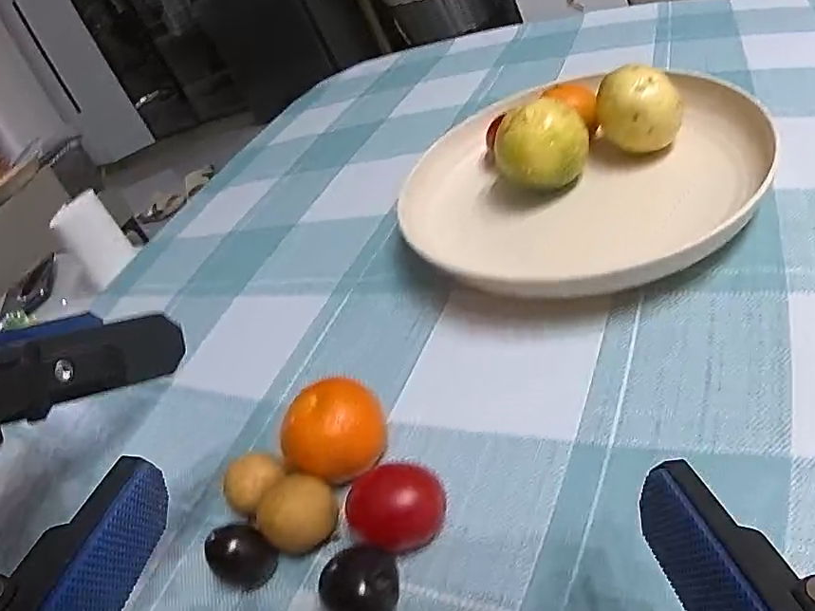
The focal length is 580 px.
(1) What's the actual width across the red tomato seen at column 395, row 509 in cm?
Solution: About 3.1 cm
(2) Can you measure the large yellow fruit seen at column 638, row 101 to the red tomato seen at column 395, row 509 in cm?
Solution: About 21.9 cm
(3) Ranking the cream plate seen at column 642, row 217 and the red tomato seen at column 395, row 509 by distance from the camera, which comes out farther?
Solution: The cream plate
